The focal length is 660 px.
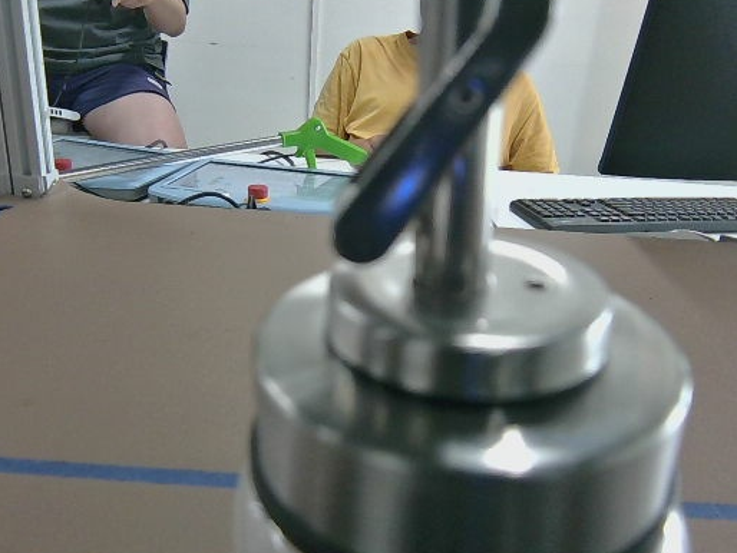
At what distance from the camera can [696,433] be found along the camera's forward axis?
365 millimetres

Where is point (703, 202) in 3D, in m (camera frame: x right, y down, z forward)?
(0.573, -0.126, 1.137)

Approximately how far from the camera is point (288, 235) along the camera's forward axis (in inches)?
23.98

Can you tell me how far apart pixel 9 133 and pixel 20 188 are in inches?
2.04

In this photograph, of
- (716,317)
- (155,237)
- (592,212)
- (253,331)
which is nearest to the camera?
(253,331)

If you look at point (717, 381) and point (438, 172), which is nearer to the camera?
point (438, 172)

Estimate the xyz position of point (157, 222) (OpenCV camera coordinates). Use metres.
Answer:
(-0.197, -0.050, 0.616)

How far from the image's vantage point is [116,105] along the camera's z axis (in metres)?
1.52

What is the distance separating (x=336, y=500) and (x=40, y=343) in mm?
336

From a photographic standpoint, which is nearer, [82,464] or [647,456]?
[647,456]

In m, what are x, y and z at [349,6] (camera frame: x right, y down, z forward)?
(-0.069, -0.961, 2.354)

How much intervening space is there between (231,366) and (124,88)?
4.458 ft

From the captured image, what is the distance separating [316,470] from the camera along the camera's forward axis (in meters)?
0.13

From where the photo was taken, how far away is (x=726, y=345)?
18.34 inches

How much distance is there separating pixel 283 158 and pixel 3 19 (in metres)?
0.59

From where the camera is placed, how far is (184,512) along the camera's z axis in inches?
11.16

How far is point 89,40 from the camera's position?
61.35 inches

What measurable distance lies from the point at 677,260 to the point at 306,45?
79.54 inches

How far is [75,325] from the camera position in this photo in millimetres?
426

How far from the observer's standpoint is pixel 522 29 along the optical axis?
0.401 feet

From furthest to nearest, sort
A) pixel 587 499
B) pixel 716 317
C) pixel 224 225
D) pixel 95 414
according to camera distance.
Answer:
pixel 224 225 → pixel 716 317 → pixel 95 414 → pixel 587 499

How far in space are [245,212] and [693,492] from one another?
0.47 m

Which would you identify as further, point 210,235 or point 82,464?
point 210,235
